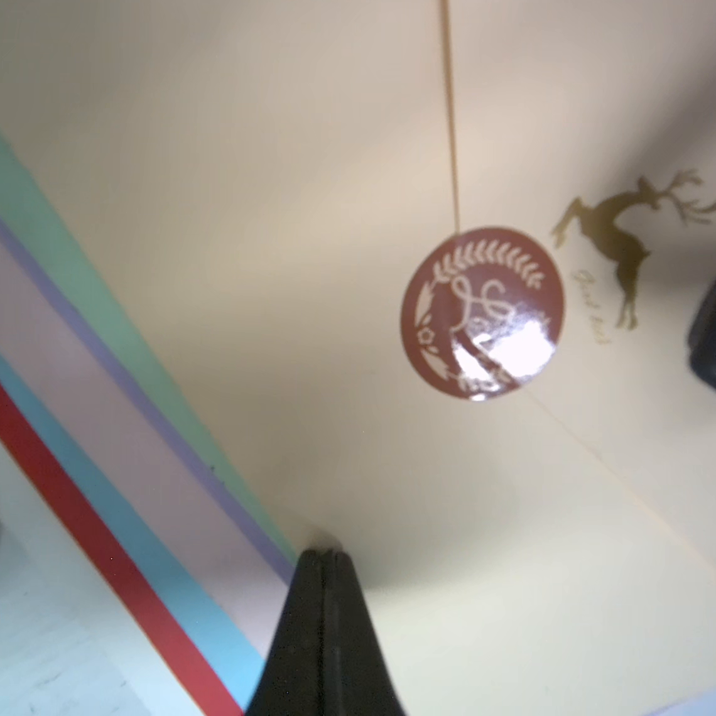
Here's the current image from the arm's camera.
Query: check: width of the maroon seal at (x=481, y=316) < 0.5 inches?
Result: No.
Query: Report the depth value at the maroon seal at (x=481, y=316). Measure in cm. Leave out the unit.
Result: 8.1
